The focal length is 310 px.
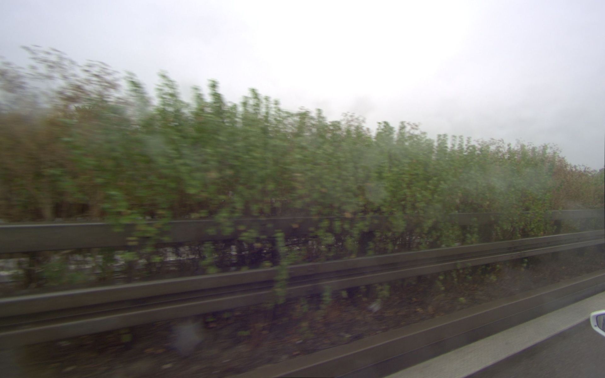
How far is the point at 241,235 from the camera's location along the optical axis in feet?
8.42

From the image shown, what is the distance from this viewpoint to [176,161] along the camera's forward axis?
2247 mm

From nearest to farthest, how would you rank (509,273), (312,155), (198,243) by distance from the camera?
(198,243) → (312,155) → (509,273)

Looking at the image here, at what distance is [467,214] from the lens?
14.8ft

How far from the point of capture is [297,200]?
10.2 ft

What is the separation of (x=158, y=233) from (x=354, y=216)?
1.76 meters

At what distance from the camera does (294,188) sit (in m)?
3.25

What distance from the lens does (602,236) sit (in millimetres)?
7011

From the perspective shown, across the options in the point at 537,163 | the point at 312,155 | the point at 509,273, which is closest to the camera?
the point at 312,155

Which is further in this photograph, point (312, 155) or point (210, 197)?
point (312, 155)

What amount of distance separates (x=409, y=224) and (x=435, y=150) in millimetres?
1154

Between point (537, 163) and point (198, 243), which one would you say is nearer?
point (198, 243)

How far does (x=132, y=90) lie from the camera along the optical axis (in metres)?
2.50

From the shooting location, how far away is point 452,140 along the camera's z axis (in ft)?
15.3

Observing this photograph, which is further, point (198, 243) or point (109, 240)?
point (198, 243)

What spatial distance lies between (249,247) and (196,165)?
86 centimetres

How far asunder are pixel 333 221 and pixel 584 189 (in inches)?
332

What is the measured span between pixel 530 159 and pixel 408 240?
12.2 feet

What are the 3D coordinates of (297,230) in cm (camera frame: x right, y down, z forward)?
(-7, 35, 295)

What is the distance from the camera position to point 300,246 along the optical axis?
9.71ft

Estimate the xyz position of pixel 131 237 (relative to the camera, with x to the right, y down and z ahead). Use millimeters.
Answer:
(-1324, 335, 2371)

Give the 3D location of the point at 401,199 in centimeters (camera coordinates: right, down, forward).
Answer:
(119, 10, 380)

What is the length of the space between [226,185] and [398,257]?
212cm
